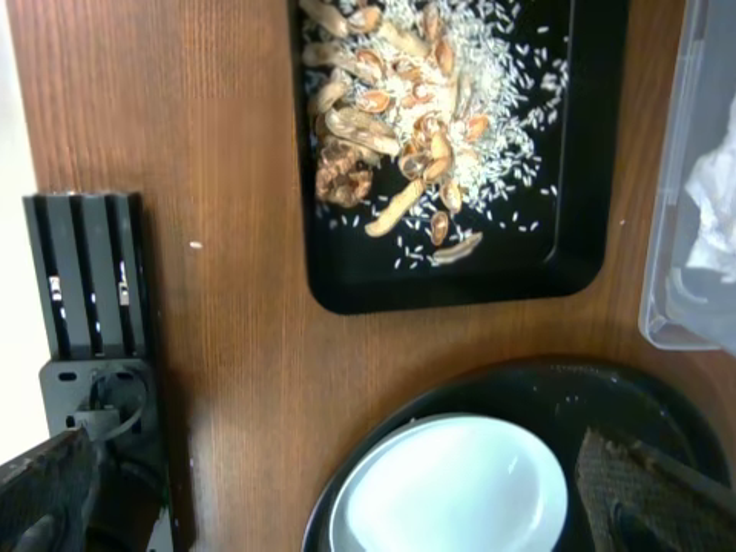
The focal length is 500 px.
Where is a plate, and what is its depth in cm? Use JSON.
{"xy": [456, 489], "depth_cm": 39.1}
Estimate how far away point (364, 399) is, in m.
0.364
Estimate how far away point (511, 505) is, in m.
0.401
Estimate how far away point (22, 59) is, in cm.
27.8
